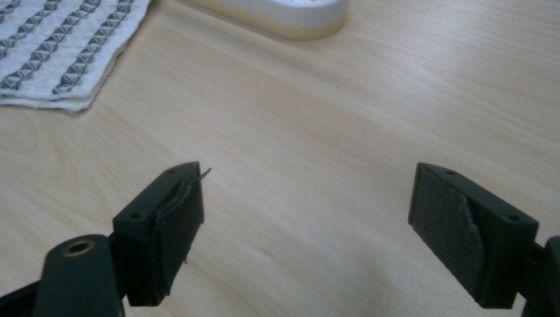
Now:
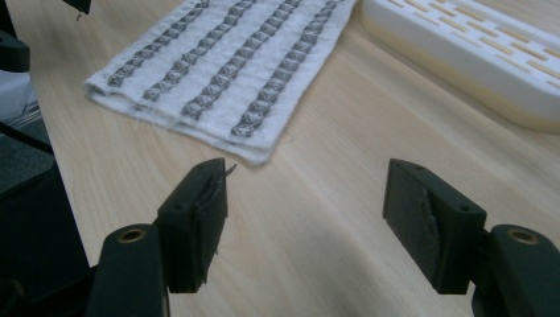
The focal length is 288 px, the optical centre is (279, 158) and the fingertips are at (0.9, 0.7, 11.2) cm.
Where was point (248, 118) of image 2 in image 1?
[67, 78]
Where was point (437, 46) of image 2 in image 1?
out of view
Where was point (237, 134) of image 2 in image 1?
[58, 92]
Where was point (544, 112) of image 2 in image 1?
[301, 24]
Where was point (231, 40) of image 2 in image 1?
[51, 21]
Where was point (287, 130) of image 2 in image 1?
[106, 81]
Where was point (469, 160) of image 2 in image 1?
[253, 69]
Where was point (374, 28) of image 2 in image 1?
out of view
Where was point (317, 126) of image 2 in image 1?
[135, 73]
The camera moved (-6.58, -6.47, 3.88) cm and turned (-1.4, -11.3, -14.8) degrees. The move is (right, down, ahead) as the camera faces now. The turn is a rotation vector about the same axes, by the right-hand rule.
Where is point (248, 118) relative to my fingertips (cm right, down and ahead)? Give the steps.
Same point in image 1: (67, 78)
Lens distortion: small
Corrected for the turn = (67, 78) rotated by (1.4, 11.3, 14.8) degrees = (167, 39)
Disparity in x = 167 - 248 = -81 px
Pixels from centre = 167 - 279 = -112 px
Depth = (focal length * move right - pixels from centre * move ahead) / disparity = (288 * (-6.58) - (-112) * 3.88) / (-81) = (-1895.04 - (-434.56)) / (-81) = -1460.48 / (-81) = 18.0 cm
Right of the camera = (x - centre x) * depth / focal length = (248 - 279) * 18.0 / 288 = -1.9 cm
Down from the camera = (y - centre y) * depth / focal length = (118 - 158) * 18.0 / 288 = -2.5 cm
Offset = (right, down, depth) - fingertips = (-1.9, -2.5, 18.0) - (0.9, 0.7, 11.2) = (-2.8, -3.2, 6.8) cm
Would closing now pinch that exact spot? no
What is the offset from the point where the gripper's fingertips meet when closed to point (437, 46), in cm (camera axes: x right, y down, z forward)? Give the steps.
Same point in image 1: out of view, so can't triangulate
Depth by eye ~ 17.5 cm
Right of the camera = (x - centre x) * depth / focal length = (437 - 279) * 17.5 / 288 = 9.6 cm
Down from the camera = (y - centre y) * depth / focal length = (46 - 158) * 17.5 / 288 = -6.8 cm
Offset = (right, down, depth) - fingertips = (9.6, -6.8, 17.5) - (0.9, 0.7, 11.2) = (8.7, -7.5, 6.3) cm
Would closing now pinch that exact spot? no
